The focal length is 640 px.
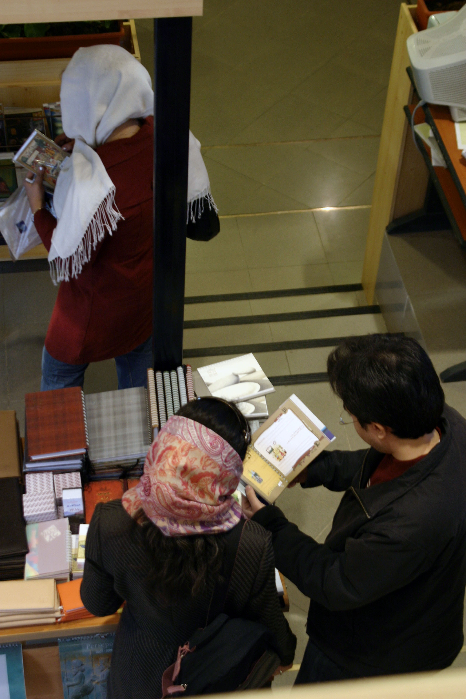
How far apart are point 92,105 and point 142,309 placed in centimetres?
86

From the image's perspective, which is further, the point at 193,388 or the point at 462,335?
the point at 462,335

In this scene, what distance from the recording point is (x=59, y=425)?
240 cm

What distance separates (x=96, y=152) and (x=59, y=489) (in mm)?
1241

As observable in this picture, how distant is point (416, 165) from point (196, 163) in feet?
6.25

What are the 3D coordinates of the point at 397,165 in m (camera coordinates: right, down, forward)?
(0.97, -1.08, 3.79)

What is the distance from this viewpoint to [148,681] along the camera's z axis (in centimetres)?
175

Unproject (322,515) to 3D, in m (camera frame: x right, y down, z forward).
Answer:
(0.47, 0.88, 3.40)

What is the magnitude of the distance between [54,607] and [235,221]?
354 cm

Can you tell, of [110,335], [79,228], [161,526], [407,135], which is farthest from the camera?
[407,135]

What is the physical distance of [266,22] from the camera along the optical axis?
6.86 metres

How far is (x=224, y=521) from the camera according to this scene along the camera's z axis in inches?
61.7

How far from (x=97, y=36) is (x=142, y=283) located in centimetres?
249

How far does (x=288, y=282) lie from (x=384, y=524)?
3195mm

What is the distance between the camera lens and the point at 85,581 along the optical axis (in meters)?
1.73

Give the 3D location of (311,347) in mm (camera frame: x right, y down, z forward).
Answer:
(516, -16, 4215)

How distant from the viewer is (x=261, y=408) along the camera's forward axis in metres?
2.67

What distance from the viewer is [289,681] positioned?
285 cm

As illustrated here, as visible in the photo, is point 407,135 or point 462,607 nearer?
point 462,607

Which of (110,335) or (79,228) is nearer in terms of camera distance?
(79,228)

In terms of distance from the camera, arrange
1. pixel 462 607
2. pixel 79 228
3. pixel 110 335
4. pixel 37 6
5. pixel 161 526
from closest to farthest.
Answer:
pixel 37 6 → pixel 161 526 → pixel 462 607 → pixel 79 228 → pixel 110 335

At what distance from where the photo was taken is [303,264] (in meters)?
4.73

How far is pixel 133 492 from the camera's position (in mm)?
1613
